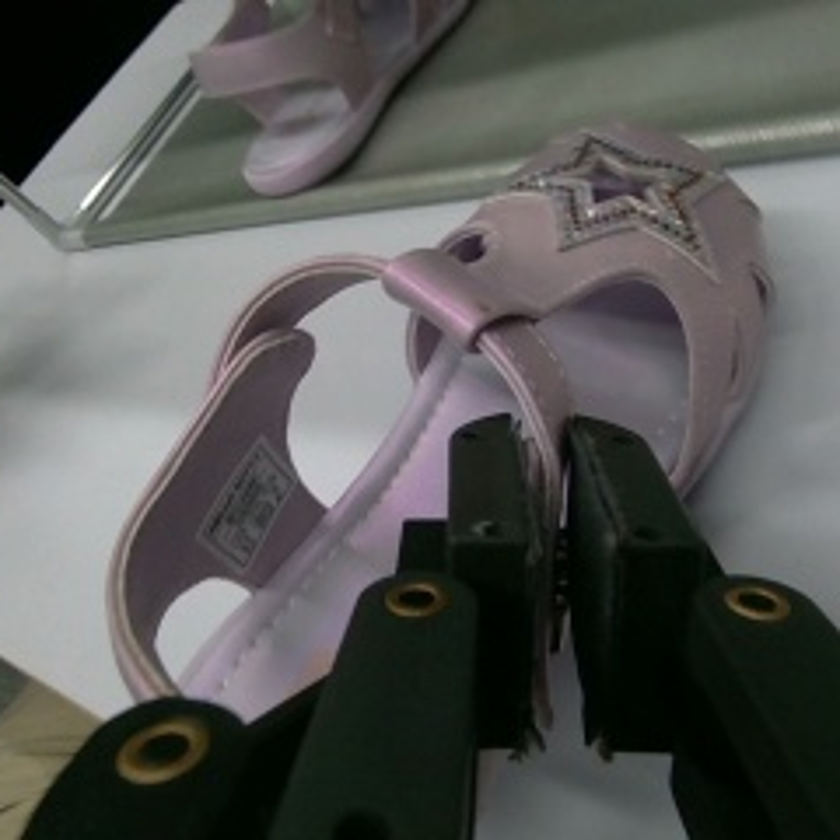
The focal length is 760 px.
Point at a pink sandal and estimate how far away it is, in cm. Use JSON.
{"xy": [638, 323], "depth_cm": 18.1}
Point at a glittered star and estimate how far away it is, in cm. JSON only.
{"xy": [617, 190], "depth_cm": 16.1}
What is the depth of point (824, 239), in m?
0.191
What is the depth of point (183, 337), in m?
0.326
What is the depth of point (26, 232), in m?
0.511
